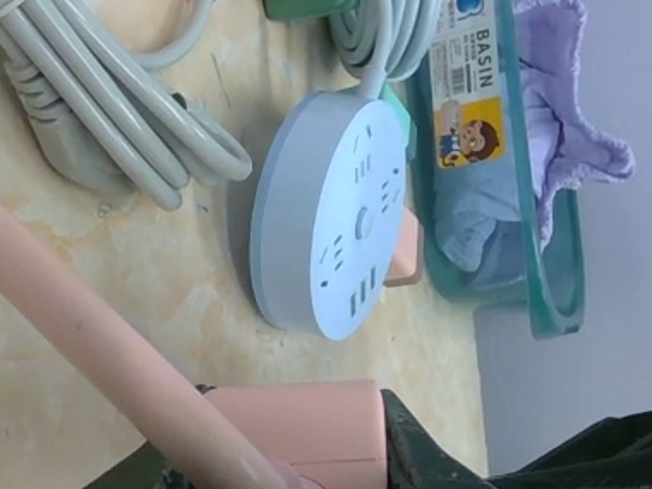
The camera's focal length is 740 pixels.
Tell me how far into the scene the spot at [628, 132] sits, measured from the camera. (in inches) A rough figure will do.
Depth: 27in.
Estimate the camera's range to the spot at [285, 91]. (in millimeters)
Looks like 381mm.
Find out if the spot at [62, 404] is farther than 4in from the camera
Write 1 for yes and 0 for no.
1
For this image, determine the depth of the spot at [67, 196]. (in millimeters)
232mm or so.
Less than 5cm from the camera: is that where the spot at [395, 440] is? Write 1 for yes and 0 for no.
0
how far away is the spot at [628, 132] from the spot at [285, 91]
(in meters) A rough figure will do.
I get 0.43m.
